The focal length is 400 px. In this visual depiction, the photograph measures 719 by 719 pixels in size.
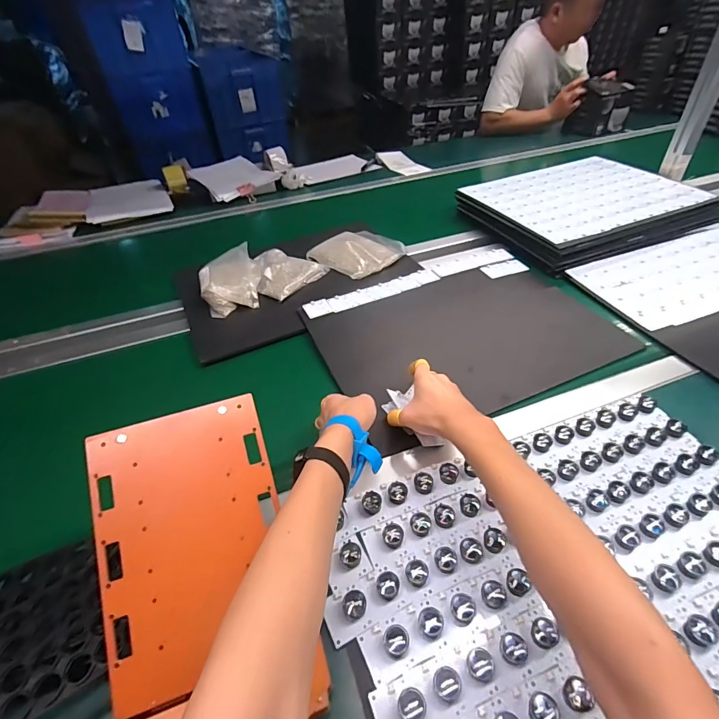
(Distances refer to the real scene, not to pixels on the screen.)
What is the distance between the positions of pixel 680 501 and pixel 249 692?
0.49m

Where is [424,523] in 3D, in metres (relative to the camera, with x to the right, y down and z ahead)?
(0.072, 0.182, 0.448)

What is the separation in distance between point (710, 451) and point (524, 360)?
260 millimetres

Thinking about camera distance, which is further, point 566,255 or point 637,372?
point 566,255

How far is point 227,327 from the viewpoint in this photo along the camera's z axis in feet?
2.54

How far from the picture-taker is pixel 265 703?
21.8cm

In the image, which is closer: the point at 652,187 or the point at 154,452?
the point at 154,452

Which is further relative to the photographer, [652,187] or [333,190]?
[333,190]

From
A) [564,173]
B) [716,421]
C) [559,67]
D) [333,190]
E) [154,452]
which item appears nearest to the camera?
[154,452]

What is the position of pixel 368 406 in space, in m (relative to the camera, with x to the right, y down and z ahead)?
(0.011, 0.054, 0.462)

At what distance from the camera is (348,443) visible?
39.1 cm

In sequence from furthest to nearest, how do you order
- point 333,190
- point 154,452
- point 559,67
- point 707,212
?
point 559,67 → point 333,190 → point 707,212 → point 154,452

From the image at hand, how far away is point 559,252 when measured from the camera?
2.608 feet

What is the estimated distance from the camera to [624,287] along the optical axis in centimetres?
77.7

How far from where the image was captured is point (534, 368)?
2.142ft

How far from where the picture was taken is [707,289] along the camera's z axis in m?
0.76

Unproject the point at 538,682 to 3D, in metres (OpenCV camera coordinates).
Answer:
(0.156, 0.280, 0.351)

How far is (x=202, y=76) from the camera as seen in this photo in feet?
6.54

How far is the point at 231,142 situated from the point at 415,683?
2449 millimetres

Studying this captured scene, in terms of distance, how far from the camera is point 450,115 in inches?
92.66

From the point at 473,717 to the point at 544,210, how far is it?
0.92m

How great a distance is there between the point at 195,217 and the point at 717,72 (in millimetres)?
1288

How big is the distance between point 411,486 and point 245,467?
208mm
